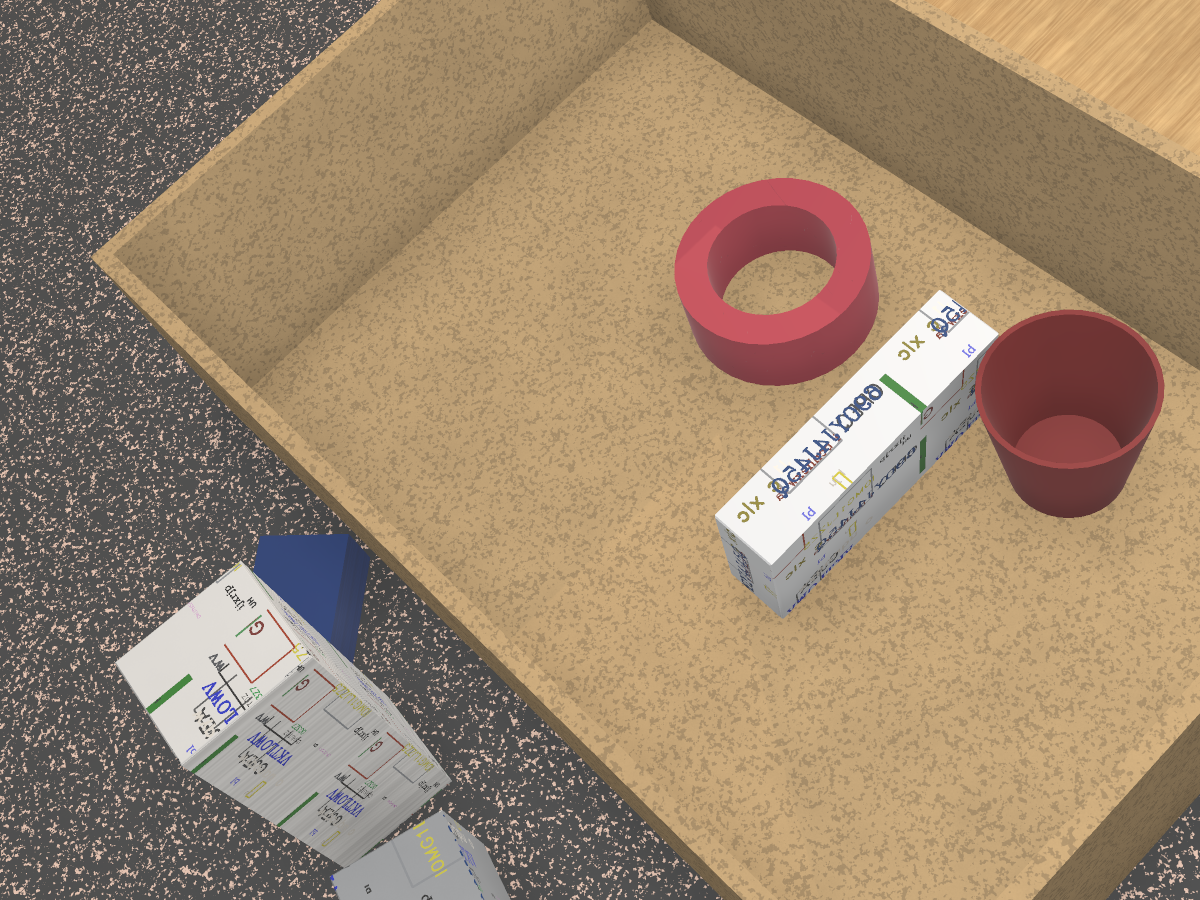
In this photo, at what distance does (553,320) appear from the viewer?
1.03 m

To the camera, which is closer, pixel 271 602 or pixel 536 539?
pixel 271 602

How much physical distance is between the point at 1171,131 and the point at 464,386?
1.17m

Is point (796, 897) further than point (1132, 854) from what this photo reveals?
Yes

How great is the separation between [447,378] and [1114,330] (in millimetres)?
406

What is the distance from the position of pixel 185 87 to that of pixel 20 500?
33.9cm

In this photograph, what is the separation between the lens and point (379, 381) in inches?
40.90

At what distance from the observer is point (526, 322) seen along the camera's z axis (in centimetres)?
103.2

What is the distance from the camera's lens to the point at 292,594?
0.94 meters

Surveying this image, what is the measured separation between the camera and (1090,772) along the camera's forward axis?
0.82 metres

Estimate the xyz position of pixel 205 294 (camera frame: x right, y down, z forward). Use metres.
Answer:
(-0.237, -0.094, 0.984)

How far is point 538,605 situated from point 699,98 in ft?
1.20

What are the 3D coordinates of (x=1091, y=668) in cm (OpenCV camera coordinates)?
(25.4, 11.3, 84.6)

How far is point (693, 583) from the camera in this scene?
92.2 cm

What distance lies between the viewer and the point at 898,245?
0.99 metres

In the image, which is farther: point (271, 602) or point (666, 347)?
point (666, 347)

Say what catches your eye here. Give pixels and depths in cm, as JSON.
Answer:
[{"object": "cup", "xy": [1069, 407], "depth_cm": 90.4}, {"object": "box", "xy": [281, 719], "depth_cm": 75.3}]

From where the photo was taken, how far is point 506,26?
1.03m
